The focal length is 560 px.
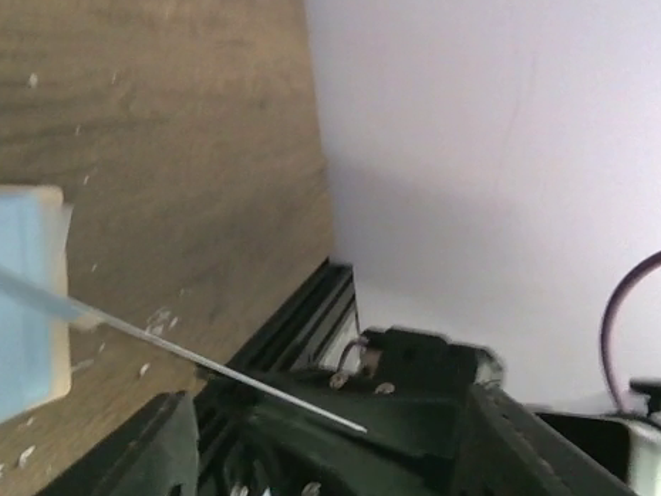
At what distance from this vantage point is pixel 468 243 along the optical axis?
72.9cm

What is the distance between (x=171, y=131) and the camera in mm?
385

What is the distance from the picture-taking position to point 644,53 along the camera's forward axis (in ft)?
1.988

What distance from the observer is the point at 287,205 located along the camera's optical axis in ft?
1.908

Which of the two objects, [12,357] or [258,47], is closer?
[12,357]

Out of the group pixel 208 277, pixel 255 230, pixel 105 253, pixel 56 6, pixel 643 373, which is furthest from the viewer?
pixel 643 373

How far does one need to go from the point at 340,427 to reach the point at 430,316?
0.628 m

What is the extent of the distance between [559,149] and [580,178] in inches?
1.69

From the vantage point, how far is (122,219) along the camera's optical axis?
33.5 centimetres

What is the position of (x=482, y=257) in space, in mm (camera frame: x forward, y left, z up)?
(730, -198, -12)

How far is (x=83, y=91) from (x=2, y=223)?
99 mm

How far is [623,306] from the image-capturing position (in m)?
0.698

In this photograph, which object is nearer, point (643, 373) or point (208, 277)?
point (208, 277)

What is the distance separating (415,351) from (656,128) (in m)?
0.548

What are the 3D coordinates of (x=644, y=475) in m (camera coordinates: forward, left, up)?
(0.149, -0.083, -0.060)

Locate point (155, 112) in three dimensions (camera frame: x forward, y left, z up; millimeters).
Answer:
(367, 117, 90)

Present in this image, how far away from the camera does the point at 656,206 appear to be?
65.1 cm

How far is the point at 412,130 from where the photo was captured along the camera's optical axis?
70.2cm

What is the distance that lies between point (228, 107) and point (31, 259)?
24.6 cm

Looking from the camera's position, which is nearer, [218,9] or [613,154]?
[218,9]

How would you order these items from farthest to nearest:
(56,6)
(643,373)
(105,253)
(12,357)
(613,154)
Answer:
(643,373)
(613,154)
(105,253)
(56,6)
(12,357)

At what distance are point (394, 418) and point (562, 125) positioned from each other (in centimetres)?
57.6

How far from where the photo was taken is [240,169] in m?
0.483
